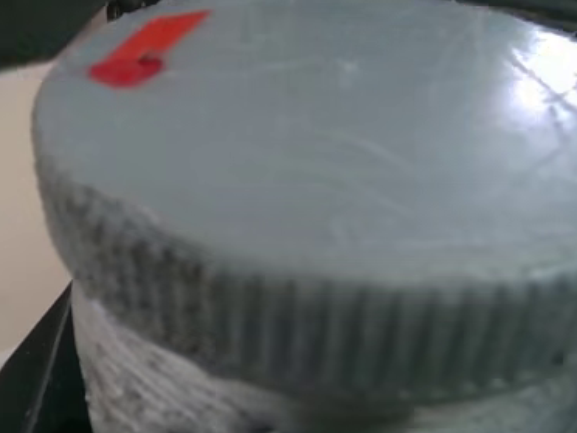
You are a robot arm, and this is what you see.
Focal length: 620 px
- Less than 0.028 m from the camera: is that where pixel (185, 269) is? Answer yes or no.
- No.
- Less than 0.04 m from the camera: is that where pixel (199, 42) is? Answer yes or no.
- No.
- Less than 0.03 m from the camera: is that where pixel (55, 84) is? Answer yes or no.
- No.
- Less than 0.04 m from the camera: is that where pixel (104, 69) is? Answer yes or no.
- No.
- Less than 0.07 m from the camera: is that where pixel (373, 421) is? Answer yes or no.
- Yes.
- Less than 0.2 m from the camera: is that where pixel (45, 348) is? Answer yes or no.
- Yes.
